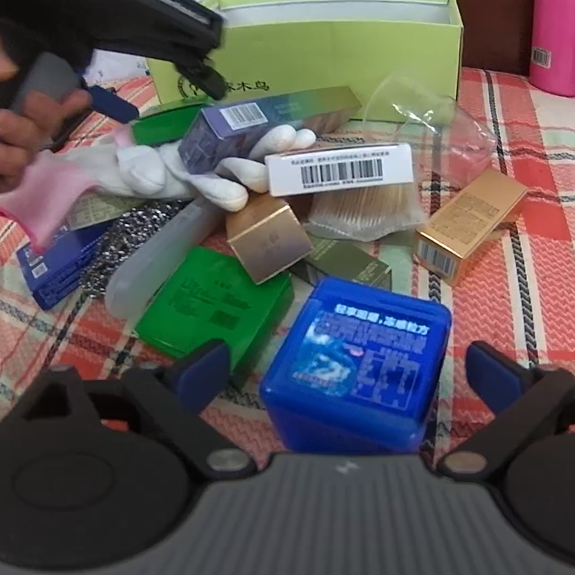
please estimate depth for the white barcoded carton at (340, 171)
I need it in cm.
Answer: ~18.0 cm
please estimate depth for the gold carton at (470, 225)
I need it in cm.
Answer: ~21.1 cm
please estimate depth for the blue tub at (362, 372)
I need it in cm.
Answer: ~12.3 cm
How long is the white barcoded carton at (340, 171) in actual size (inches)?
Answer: ~2.6 in
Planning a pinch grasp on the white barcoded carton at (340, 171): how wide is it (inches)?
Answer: ~0.7 in
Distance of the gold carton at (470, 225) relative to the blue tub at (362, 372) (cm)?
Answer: ~11.9 cm
